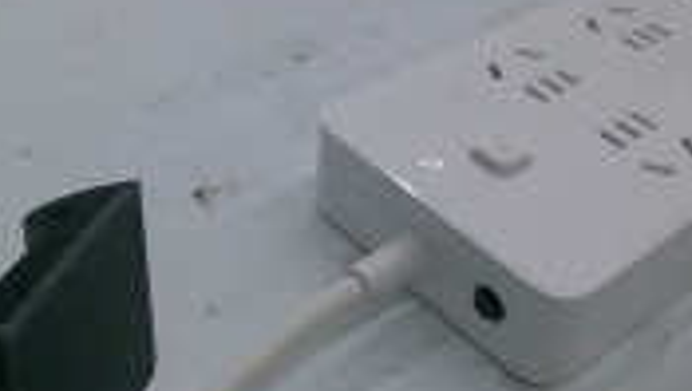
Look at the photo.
Query: Which is closest to the camera between the spot at pixel (334, 349) and the spot at pixel (302, 234)?
Result: The spot at pixel (334, 349).
Query: Which is closest to the camera between the spot at pixel (373, 345) and the spot at pixel (69, 353)?
Result: The spot at pixel (69, 353).
Query: Which is closest to the camera between the spot at pixel (168, 136) and the spot at pixel (266, 353)?
Result: The spot at pixel (266, 353).
Query: What distance is the spot at pixel (654, 183) from the camera at?
Result: 20.0 cm.
